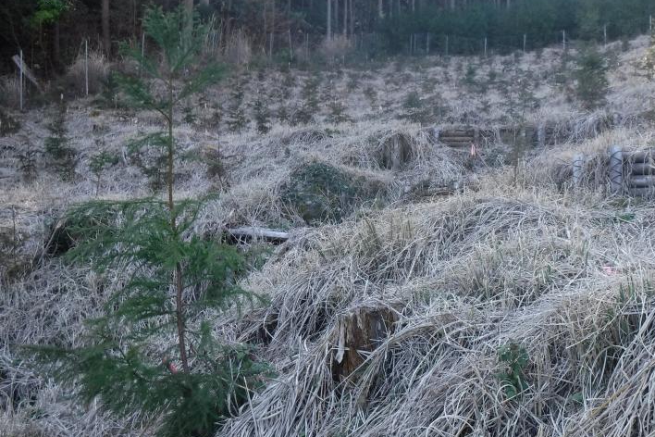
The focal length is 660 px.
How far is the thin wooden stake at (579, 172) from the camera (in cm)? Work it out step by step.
Edges: (579, 153), (577, 186)
True size ~ 35.7 cm
Size in pixels = sqrt((579 - 577)**2 + (186 - 153)**2) = 33 px
Distance from the camera = focal length * true size / size in pixels = 660 * 35.7 / 33 = 714.0 cm
